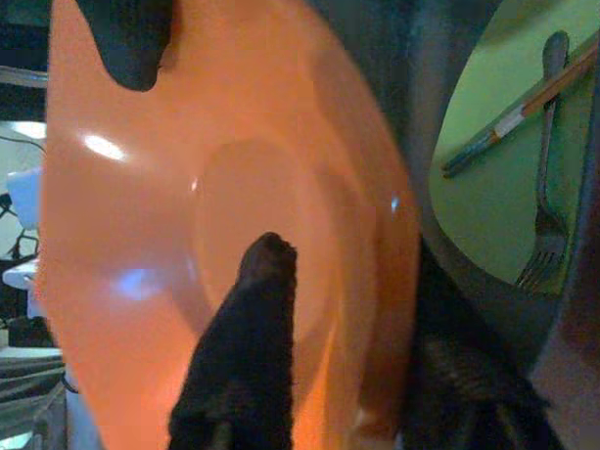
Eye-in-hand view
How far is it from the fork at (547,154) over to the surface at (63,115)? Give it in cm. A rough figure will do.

31 cm.

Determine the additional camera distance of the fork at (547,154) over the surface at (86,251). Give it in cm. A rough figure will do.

7 cm.

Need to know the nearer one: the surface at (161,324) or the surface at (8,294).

The surface at (161,324).

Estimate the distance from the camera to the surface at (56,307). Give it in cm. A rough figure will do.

21 cm.

